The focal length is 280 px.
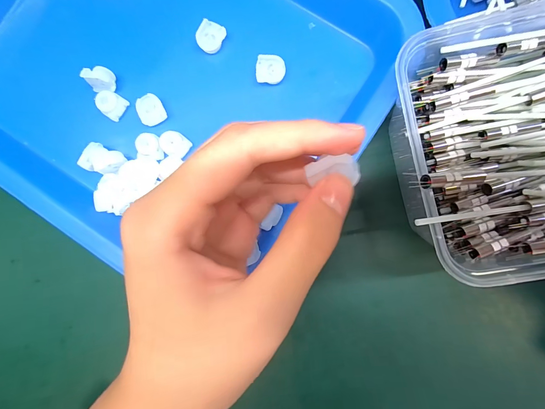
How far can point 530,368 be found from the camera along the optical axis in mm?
175

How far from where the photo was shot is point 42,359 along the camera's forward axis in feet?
0.68

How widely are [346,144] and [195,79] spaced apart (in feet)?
0.47

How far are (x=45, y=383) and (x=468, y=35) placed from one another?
0.35 meters

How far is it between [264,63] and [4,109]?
7.71 inches

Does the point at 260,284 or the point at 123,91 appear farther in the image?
the point at 123,91

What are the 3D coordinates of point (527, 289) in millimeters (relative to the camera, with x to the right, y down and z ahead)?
(160, 54, 178)

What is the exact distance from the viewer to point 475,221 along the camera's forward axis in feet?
0.44

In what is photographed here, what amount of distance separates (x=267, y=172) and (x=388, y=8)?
0.420 ft

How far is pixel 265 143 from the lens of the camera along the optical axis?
9.0cm

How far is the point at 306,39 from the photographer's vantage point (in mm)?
191

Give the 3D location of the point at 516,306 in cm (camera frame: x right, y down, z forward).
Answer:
(15.3, 6.4, 17.8)

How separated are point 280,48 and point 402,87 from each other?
0.10 m

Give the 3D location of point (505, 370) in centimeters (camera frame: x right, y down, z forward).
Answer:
(14.5, 10.3, 17.6)

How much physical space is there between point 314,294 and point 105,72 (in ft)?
0.65

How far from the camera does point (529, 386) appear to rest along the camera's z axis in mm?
174

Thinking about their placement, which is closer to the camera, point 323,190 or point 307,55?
point 323,190

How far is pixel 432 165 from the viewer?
5.71 inches

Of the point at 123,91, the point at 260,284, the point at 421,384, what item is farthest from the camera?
the point at 123,91

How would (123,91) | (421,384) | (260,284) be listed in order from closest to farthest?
(260,284) < (421,384) < (123,91)

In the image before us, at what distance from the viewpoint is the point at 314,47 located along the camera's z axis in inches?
7.49

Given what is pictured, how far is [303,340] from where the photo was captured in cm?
18.8
